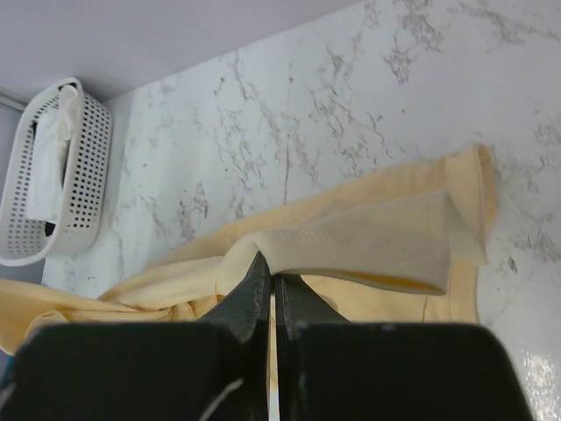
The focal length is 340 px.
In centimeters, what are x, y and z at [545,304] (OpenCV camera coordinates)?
(22.3, 7.8, 28.4)

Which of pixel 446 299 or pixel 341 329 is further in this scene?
pixel 446 299

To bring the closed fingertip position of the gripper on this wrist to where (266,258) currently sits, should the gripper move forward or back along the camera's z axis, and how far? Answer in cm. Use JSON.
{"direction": "back", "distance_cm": 1.8}

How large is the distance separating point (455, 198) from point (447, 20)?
21.0 cm

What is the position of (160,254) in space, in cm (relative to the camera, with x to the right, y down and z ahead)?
(-18.6, 6.9, 53.9)

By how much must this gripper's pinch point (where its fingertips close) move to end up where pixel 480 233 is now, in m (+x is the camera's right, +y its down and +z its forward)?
(0.185, 0.000, 0.159)

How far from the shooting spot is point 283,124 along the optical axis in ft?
1.537

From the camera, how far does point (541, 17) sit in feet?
1.091

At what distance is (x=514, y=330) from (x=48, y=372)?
13.93 inches

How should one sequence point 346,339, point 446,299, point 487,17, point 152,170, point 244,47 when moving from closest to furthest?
point 346,339 → point 446,299 → point 487,17 → point 244,47 → point 152,170

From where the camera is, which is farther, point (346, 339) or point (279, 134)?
point (279, 134)

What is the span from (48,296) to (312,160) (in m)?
0.329

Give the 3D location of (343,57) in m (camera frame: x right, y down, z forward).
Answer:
(0.083, -0.199, 0.442)

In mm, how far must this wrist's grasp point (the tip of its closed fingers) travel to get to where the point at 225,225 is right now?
335

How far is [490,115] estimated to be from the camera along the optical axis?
33.7 centimetres

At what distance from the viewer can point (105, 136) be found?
0.665m

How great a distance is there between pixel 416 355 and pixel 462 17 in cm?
45.1

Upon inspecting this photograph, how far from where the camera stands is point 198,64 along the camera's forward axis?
0.593m

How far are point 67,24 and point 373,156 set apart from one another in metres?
0.498

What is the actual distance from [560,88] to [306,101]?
10.52 inches

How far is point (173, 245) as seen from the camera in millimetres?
528

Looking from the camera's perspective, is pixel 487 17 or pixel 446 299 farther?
pixel 487 17

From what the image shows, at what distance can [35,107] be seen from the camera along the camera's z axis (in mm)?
719

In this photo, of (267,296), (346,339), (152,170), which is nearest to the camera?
(346,339)

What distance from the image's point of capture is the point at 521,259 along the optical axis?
299 mm

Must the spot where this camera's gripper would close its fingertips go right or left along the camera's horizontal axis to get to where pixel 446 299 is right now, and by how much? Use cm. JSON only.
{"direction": "right", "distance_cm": 15.6}

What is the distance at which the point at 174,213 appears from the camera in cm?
54.2
